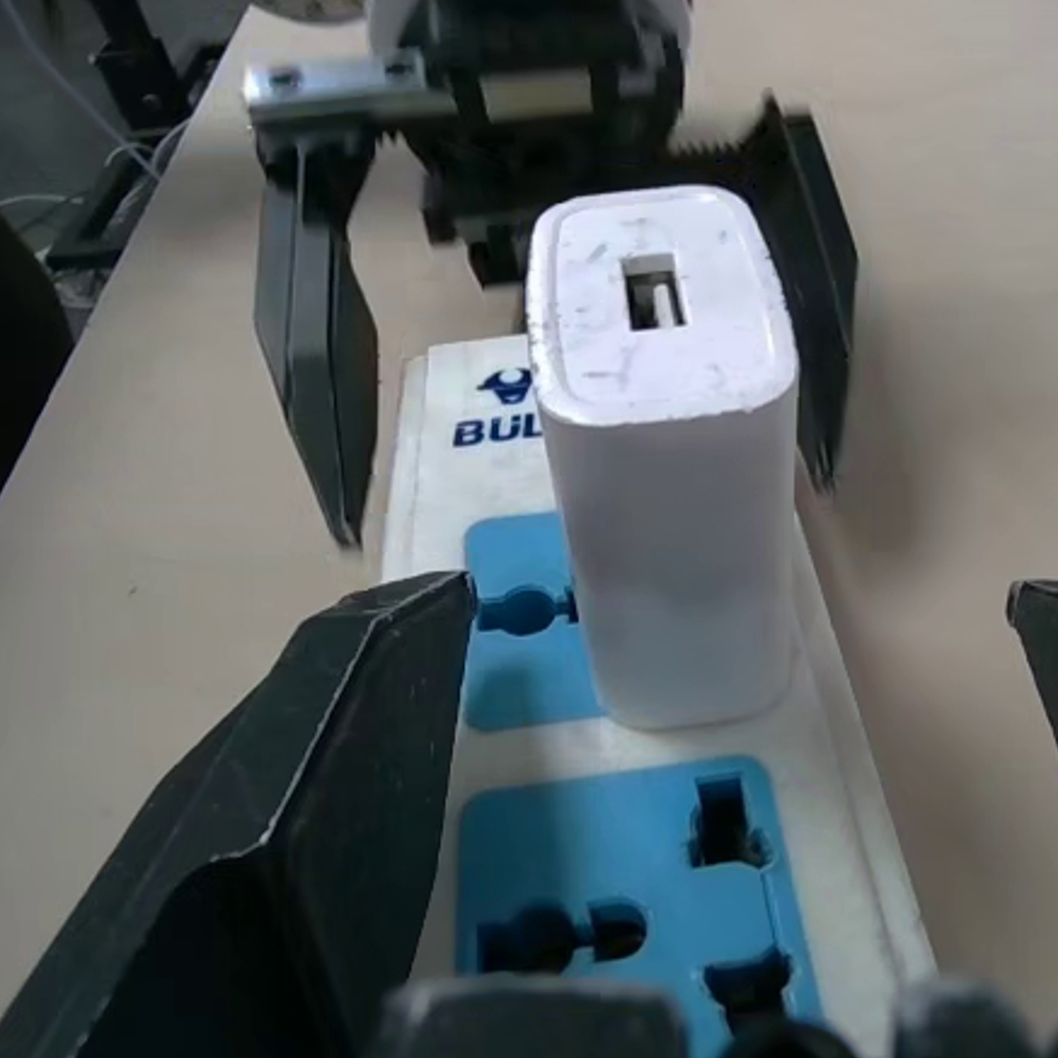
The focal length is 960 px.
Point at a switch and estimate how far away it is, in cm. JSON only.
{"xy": [657, 441], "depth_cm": 8.7}
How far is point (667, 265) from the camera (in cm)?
9.9
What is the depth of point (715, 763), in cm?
10.5
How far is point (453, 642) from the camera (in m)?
0.091
